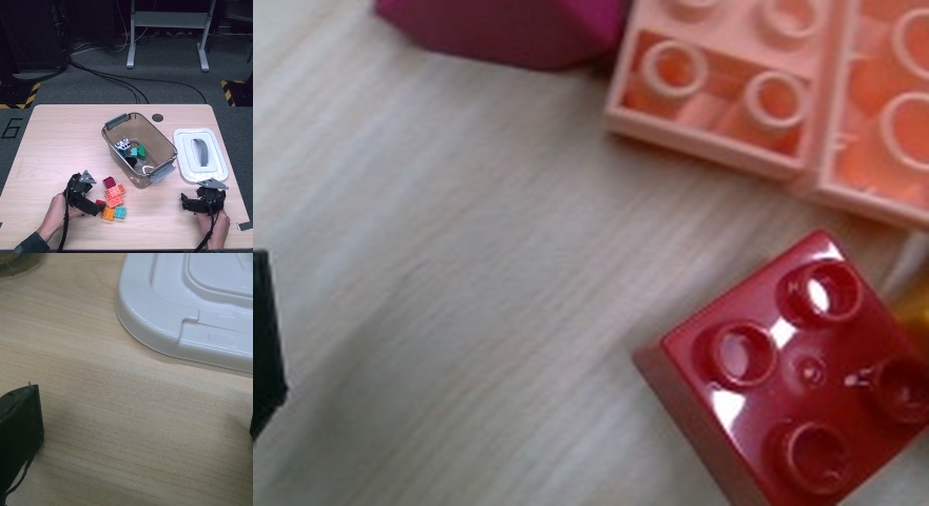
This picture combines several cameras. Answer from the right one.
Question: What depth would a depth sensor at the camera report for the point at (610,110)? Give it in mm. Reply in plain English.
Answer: Somewhere near 104 mm.

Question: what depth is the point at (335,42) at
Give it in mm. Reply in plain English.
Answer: Close to 120 mm.

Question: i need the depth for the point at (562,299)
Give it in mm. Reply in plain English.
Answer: That's 115 mm.

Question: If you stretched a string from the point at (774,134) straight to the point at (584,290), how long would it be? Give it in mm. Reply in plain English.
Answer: I get 39 mm.

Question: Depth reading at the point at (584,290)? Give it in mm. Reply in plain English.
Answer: Roughly 116 mm.

